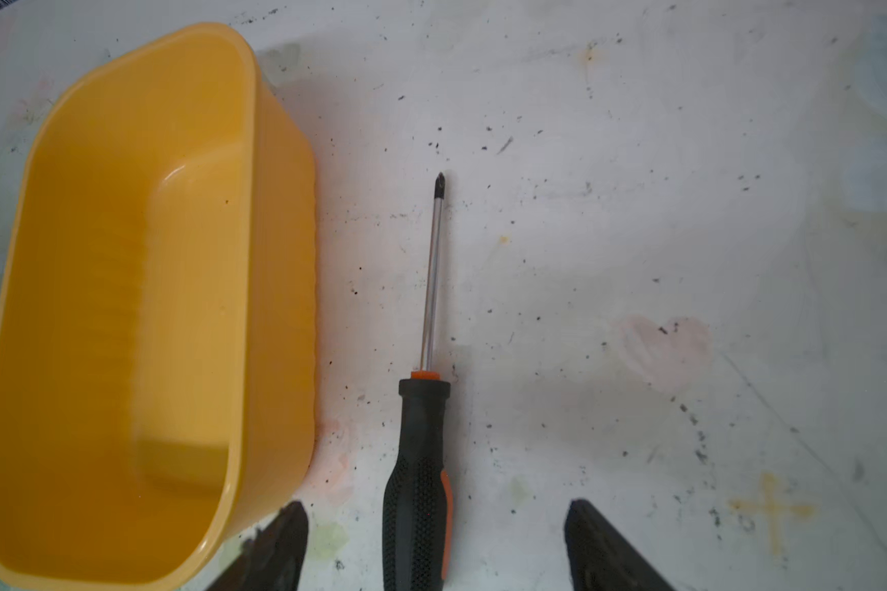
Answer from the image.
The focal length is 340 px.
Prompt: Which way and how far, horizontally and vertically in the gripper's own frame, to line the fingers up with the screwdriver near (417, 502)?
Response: left 1 centimetre / down 4 centimetres

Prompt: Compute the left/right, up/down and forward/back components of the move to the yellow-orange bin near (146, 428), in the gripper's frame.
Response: left 19 centimetres / down 7 centimetres / forward 11 centimetres

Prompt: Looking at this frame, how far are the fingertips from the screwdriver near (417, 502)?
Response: 5 centimetres

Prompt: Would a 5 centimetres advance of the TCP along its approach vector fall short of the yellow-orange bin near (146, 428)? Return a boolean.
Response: true

